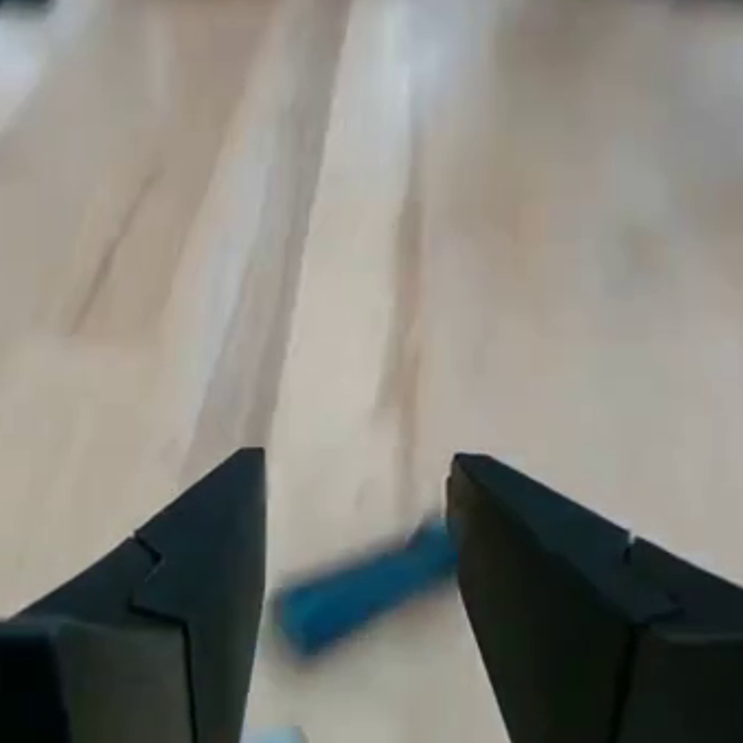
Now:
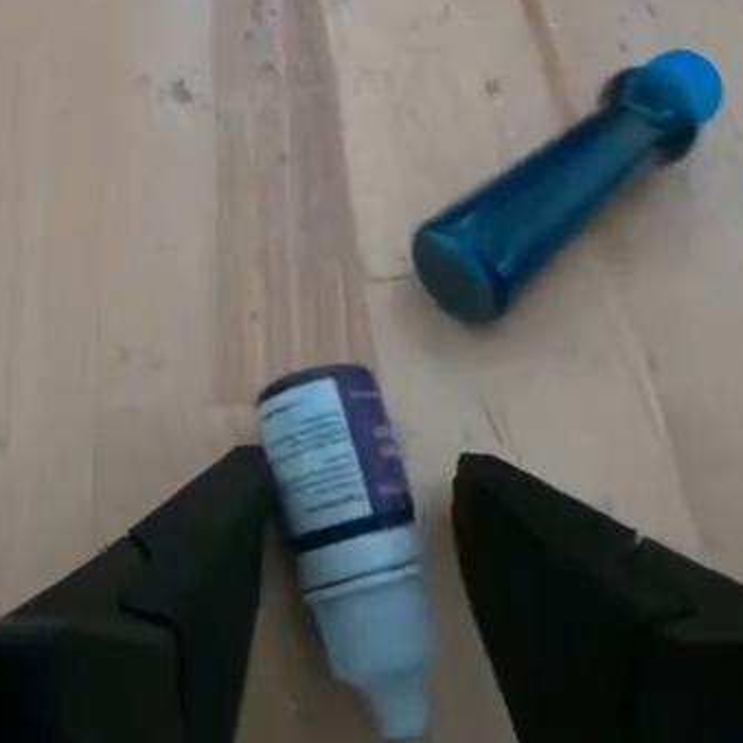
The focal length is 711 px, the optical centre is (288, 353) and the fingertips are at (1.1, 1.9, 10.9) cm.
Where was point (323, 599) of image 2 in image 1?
out of view
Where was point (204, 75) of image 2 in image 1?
[188, 445]
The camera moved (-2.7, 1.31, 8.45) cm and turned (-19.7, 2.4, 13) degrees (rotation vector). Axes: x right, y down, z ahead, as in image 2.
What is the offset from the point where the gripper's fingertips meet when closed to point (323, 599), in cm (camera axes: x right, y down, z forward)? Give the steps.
In image 1: out of view, so can't triangulate
Depth by eye ≈ 9.4 cm
Right of the camera = (x - centre x) * depth / focal length = (323 - 288) * 9.4 / 711 = 0.5 cm
Down from the camera = (y - centre y) * depth / focal length = (599 - 353) * 9.4 / 711 = 3.3 cm
Offset = (right, down, depth) - fingertips = (0.5, 3.3, 9.4) - (1.1, 1.9, 10.9) = (-0.6, 1.4, -1.5) cm
If I closed now, would that point be between the fingertips? yes
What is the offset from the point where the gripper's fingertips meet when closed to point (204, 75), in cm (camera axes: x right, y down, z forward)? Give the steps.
In image 1: (188, 445)
Lens distortion: small
Without the rotation = (188, 445) rotated by (19.7, -2.4, -13) degrees = (152, 224)
Disparity in y = 224 - 75 = 149 px
Pixels from centre = 224 - 353 = -129 px
Depth = (focal length * move down - pixels from centre * move ahead) / disparity = (711 * 1.31 - (-129) * 8.45) / 149 = (931.41 - (-1090.05)) / 149 = 2021.46 / 149 = 13.6 cm
Right of the camera = (x - centre x) * depth / focal length = (204 - 288) * 13.6 / 711 = -1.6 cm
Down from the camera = (y - centre y) * depth / focal length = (75 - 353) * 13.6 / 711 = -5.3 cm
Offset = (right, down, depth) - fingertips = (-1.6, -5.3, 13.6) - (1.1, 1.9, 10.9) = (-2.7, -7.2, 2.7) cm
If I closed now, would that point be between the fingertips? no
